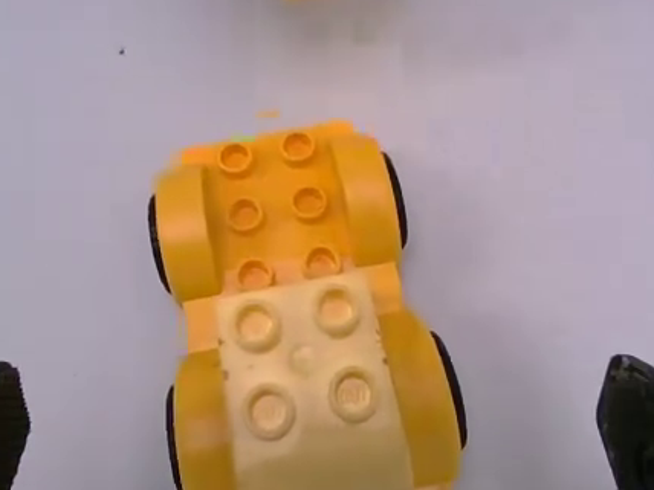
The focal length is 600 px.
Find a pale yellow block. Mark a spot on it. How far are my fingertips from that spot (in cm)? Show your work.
Where the fingertips would meet: at (310, 392), depth ≈ 9.5 cm
Pale yellow block: at (320, 441), depth ≈ 10.9 cm
Forward = object depth − fingertip depth = 10.9 − 9.5 = 1.4 cm
Right of the fingertips ≈ 0.2 cm
Down from the fingertips ≈ 1.4 cm
Straight-line distance = √(forward² + right² + down²) = √(1.4² + 0.2² + 1.4²) = 2.0 cm
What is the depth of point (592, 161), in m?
0.176
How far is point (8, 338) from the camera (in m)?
0.159
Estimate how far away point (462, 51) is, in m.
0.196
